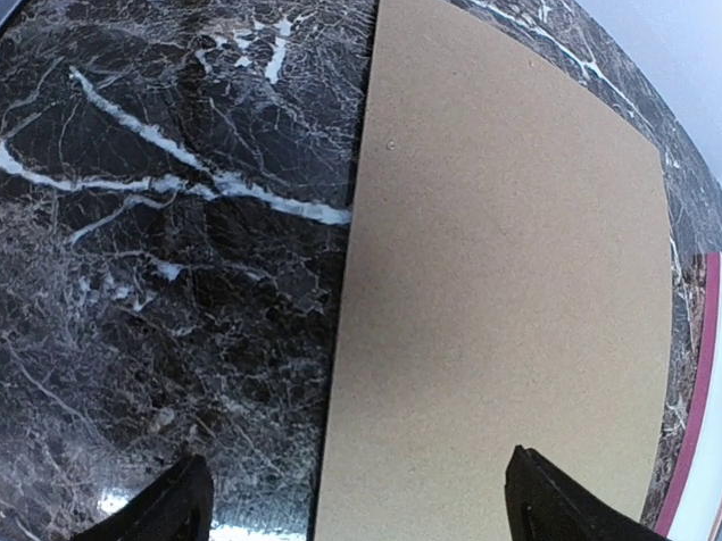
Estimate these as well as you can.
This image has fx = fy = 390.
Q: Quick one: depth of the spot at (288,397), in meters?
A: Estimated at 0.141 meters.
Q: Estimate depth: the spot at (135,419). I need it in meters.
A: Roughly 0.118 meters.
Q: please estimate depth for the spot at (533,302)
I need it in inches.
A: 7.6 inches or so.
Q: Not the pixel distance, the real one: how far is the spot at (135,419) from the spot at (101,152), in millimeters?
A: Best guess: 101 millimeters.
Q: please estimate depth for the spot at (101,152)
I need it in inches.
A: That's 4.8 inches.
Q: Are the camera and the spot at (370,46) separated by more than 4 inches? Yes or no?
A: yes
